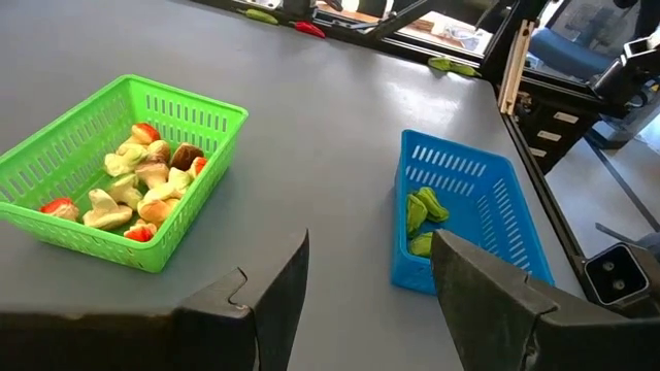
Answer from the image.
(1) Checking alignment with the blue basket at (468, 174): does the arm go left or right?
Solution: The lateral correction needed for the blue basket at (468, 174) is to the right.
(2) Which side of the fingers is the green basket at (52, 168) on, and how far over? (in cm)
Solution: With respect to the gripper tips, the lateral displacement of the green basket at (52, 168) is 20.6cm left.
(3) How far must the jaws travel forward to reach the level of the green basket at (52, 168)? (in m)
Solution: Counting only the direction the gripper points, the green basket at (52, 168) is ahead of the jaw tips by 0.123m.
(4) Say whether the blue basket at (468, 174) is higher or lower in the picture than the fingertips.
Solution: The blue basket at (468, 174) is higher in the picture.
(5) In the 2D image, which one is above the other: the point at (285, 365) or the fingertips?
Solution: The fingertips appear above the point at (285, 365) in the 2D image.
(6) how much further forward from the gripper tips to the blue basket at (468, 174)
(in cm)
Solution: Looking down the gripper's axis, the fingertips are behind the blue basket at (468, 174) by 23.0cm.
